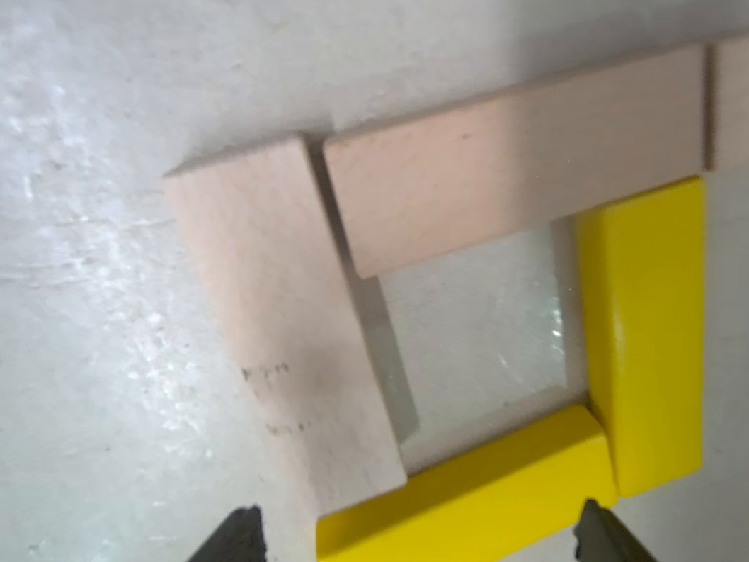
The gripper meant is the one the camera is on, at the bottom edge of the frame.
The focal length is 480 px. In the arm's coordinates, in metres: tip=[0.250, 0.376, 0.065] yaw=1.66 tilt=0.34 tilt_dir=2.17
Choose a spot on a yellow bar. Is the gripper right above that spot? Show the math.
Yellow bar: at (506, 494)
Where the gripper would land: (386, 441)
Error right in the image ≈ 0.036 m
Error up in the image ≈ -0.022 m
Image right, in the arm's axes = (cos(yaw), sin(yaw)) = (cos(1.66), sin(1.66)) = (-0.089, 0.996)
Image up, in the arm's axes = (-sin(yaw), cos(yaw)) = (-0.996, -0.089)
Move = error right × image right + error up × image up = 0.036 × (-0.089, 0.996) + (-0.022) × (-0.996, -0.089) = (0.019, 0.038) m
New position = tip + move = (0.250, 0.376) + (0.019, 0.038) = (0.269, 0.414) m
Distance to move = √(0.019² + 0.038²) = 0.042 m
Lined up (within 0.02 m)? 0.042 ≥ 0.02, so no
